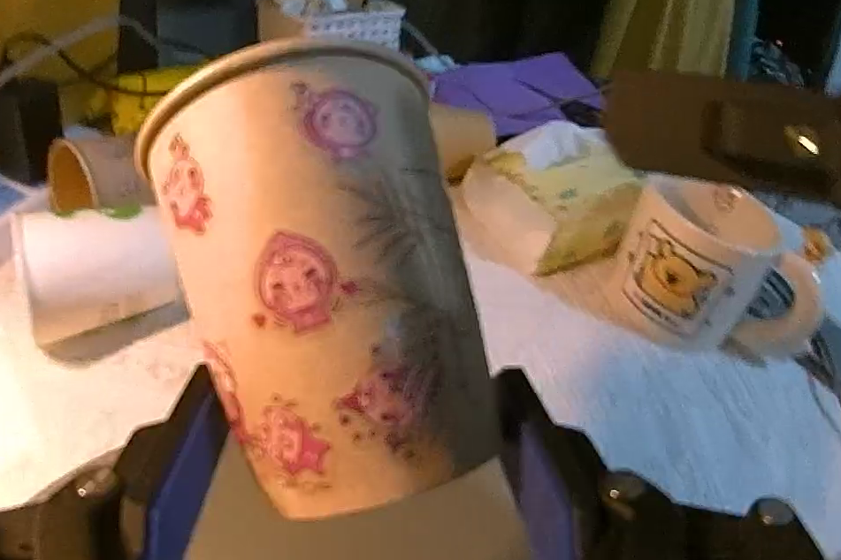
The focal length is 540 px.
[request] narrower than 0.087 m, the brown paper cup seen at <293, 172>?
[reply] yes
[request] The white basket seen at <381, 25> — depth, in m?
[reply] 0.419 m
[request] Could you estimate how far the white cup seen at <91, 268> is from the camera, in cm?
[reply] 23.2 cm
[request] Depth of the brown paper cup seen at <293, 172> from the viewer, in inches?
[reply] 3.6 in
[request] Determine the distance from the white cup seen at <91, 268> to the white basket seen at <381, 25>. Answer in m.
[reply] 0.303 m
